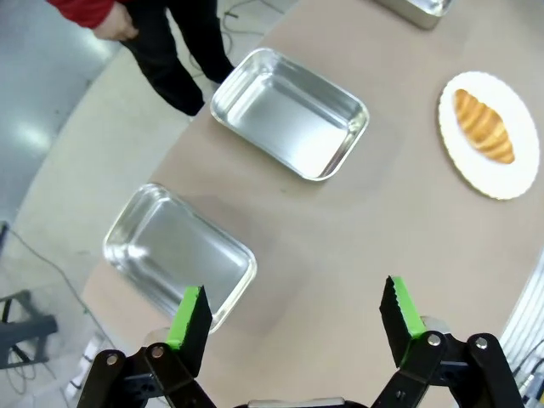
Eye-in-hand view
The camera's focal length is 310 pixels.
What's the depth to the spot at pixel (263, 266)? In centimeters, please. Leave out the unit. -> 40.7
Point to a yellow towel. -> yellow towel not found
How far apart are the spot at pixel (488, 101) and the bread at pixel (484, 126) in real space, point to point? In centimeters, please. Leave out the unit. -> 8.5
